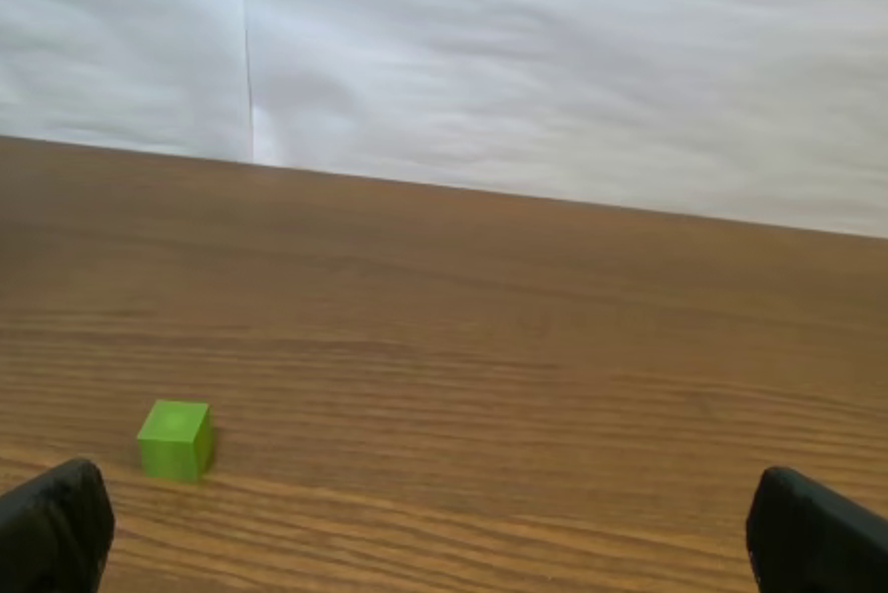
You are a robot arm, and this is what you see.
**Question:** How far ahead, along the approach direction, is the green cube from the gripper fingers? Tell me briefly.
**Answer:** Still 6.5 inches.

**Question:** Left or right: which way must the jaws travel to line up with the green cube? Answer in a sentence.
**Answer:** For the green cube, it's left.

